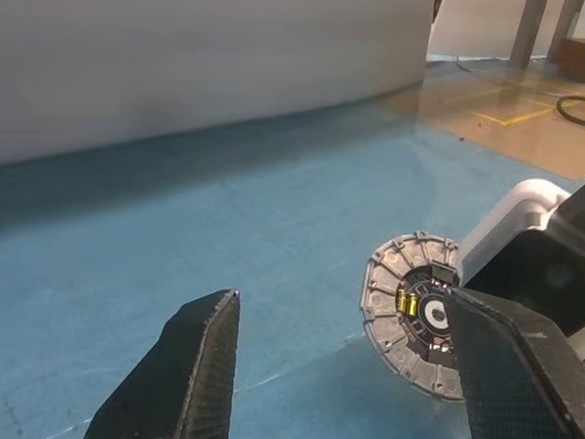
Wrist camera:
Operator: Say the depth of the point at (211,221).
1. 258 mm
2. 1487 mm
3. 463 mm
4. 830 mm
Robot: 3
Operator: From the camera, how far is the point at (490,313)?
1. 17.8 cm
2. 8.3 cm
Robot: 2
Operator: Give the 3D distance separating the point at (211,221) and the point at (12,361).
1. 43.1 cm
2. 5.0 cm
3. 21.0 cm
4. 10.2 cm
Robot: 3
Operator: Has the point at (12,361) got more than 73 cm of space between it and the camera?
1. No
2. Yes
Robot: 1
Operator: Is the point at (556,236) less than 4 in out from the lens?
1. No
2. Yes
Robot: 1
